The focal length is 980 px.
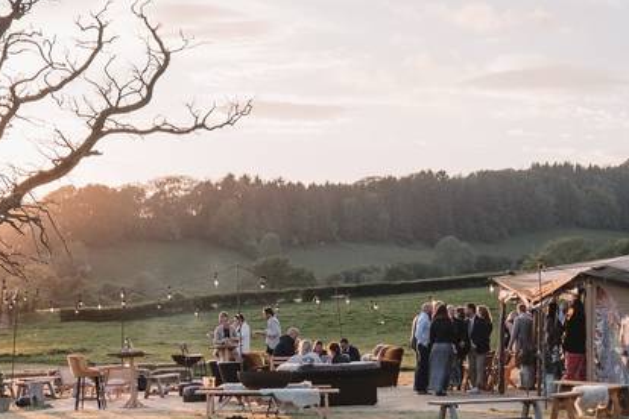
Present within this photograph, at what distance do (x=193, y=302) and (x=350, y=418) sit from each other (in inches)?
1245

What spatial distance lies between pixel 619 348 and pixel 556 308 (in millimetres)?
2500

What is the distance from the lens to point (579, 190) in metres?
82.3

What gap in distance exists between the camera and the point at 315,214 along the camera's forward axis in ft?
254

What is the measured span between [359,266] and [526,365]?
5129cm

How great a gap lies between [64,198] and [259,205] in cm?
1512

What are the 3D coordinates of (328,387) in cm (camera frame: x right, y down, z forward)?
(23, 287, 1572)

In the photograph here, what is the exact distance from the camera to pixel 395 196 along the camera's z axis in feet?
267

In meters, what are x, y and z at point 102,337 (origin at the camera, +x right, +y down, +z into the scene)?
(-8.25, 5.00, 37.37)

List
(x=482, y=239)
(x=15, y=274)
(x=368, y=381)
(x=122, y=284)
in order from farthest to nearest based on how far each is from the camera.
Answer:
(x=482, y=239) → (x=122, y=284) → (x=15, y=274) → (x=368, y=381)

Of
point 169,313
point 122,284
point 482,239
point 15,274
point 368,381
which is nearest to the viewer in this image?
point 368,381

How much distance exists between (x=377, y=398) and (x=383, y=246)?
198ft

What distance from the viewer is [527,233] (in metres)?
80.4

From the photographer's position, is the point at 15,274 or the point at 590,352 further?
the point at 15,274

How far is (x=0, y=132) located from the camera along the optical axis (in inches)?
945

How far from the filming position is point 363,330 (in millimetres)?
36596

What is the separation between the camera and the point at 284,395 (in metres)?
14.3

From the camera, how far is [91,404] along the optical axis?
17359 mm

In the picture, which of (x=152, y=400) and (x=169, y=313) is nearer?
(x=152, y=400)

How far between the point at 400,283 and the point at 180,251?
1072 inches

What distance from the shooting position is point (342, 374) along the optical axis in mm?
16558

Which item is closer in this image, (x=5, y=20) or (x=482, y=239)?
(x=5, y=20)

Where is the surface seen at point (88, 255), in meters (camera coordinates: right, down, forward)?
(-16.17, 3.29, 69.00)
